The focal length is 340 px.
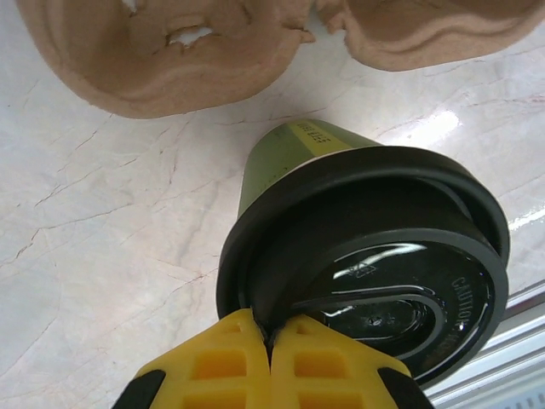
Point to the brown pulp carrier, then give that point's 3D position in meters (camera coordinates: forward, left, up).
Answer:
(196, 51), at (0.143, 0.031, 0.066)

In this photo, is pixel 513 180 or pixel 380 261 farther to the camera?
pixel 513 180

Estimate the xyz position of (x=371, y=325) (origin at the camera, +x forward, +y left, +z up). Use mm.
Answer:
(100, -31, -36)

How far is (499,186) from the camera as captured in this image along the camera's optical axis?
215 millimetres

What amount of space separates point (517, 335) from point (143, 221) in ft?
1.033

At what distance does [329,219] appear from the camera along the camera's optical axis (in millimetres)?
76

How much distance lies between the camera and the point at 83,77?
0.421 ft

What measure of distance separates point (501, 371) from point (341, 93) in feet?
0.980

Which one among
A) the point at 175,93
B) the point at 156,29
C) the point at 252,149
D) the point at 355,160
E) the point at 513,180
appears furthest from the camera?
the point at 513,180

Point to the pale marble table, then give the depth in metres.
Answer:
(102, 213), 0.200 metres

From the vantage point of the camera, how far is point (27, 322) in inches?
9.15

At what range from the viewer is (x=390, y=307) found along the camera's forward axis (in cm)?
9.6

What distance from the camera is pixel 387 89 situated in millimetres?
182

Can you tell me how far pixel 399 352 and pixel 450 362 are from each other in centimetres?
1.7

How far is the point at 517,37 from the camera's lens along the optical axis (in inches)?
5.30

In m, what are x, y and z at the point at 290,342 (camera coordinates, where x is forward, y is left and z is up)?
(0.073, -0.005, -0.030)

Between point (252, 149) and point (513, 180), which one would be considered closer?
point (252, 149)

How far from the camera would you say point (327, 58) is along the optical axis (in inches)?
6.80

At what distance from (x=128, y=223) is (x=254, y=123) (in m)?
0.098
